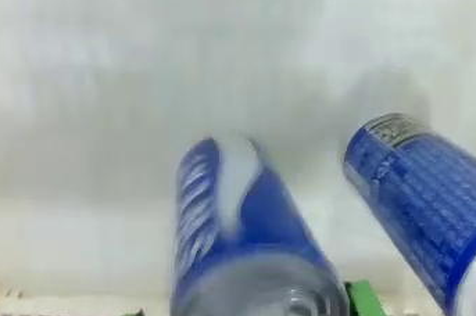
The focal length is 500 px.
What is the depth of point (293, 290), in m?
0.139
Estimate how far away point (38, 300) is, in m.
0.281
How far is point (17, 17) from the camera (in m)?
0.232
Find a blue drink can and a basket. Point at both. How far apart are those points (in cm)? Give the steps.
Blue drink can: at (258, 302), depth ~ 14.0 cm
Basket: at (21, 6), depth ~ 23.0 cm
Difference in the image plane ~ 16.0 cm
Depth difference = 23.0 - 14.0 = 9.0 cm
Total distance = sqrt(difference in the image plane**2 + depth difference**2) = sqrt(16.0**2 + 9.0**2) = 18.4 cm
